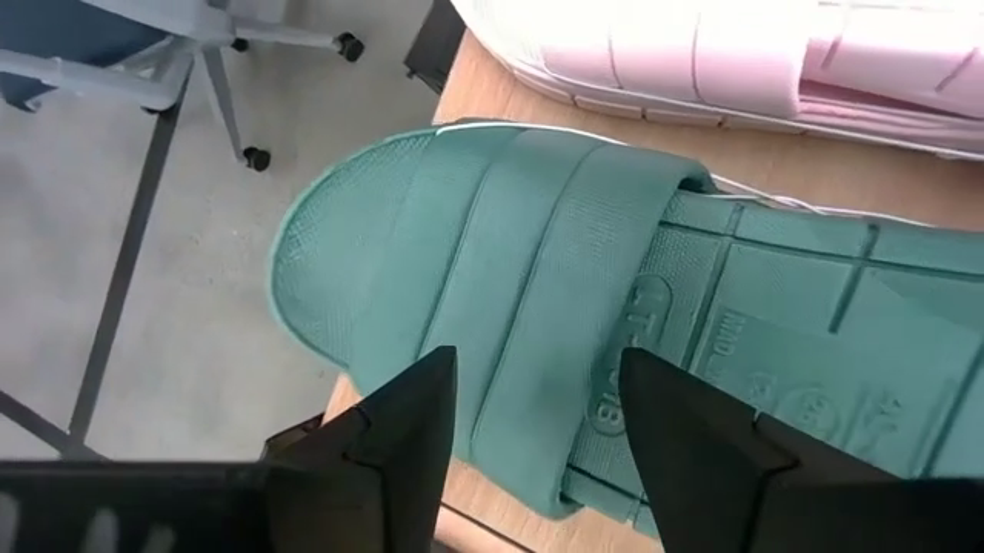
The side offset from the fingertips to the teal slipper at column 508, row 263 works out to 0.7 centimeters left.
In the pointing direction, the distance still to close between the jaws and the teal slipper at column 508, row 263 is 3.3 centimeters.
